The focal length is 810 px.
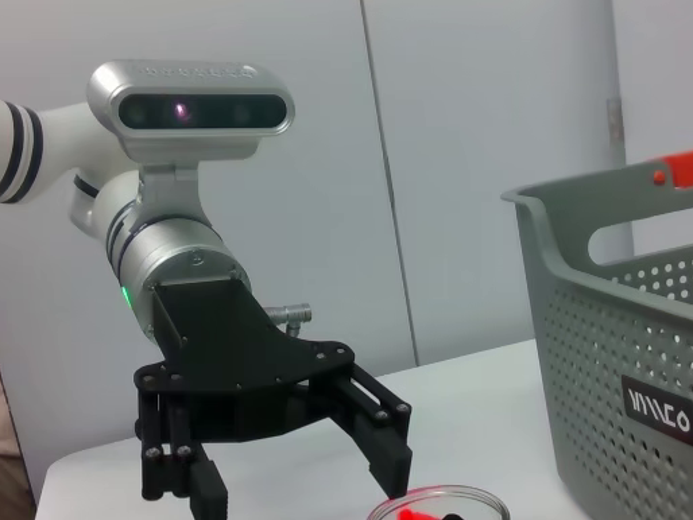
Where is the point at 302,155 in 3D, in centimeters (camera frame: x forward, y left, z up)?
(79.7, 4.3, 10.2)

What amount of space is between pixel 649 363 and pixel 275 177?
478 millimetres

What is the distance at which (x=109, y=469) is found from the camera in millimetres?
703

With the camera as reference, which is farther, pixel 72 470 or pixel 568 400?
pixel 72 470

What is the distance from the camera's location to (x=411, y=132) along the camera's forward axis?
82.4 centimetres

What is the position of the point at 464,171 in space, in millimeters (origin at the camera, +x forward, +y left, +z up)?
(845, -122, 91)

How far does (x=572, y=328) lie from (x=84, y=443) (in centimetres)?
51.1

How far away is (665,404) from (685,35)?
49.1cm

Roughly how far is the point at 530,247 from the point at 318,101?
368mm

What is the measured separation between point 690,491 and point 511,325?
0.514m

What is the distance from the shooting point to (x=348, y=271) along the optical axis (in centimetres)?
82.9

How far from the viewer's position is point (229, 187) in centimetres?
78.2

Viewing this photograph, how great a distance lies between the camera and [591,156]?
0.875m

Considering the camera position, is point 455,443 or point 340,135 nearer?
point 455,443

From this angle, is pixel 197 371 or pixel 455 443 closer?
pixel 197 371

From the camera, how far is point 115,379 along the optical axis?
0.778 metres

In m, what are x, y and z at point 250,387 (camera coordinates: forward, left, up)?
(0.363, 0.043, -0.057)

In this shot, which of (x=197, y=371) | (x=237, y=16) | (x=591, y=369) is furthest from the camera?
(x=237, y=16)

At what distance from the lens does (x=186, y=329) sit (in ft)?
1.285

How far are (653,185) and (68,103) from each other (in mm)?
493

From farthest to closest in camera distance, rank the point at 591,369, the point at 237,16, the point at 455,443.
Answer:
the point at 237,16 → the point at 455,443 → the point at 591,369

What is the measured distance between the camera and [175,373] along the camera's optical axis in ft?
1.196

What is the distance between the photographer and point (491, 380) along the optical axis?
75.5 cm
